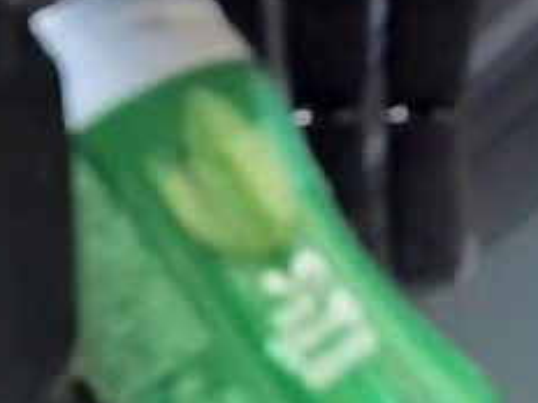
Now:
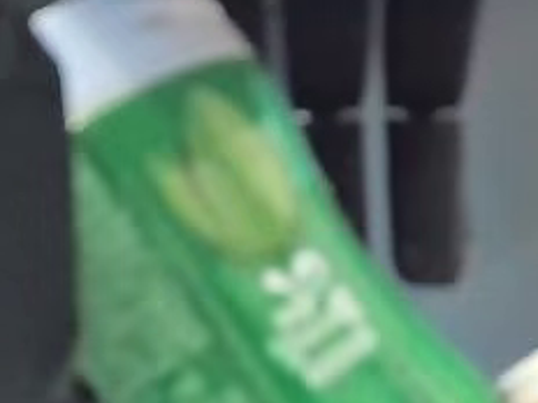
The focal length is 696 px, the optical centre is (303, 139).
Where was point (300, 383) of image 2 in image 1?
moved
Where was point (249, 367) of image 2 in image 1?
moved
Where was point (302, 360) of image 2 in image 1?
moved
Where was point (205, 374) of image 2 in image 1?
moved
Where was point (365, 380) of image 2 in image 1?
moved
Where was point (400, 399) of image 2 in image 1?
moved
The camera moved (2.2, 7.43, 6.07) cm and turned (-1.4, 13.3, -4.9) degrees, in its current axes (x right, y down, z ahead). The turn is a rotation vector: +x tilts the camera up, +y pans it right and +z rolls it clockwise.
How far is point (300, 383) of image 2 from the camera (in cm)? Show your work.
Same point in image 1: it moved, so can't triangulate
Depth ≈ 8.1 cm
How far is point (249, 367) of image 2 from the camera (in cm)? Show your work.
Same point in image 1: it moved, so can't triangulate
Depth ≈ 8.1 cm
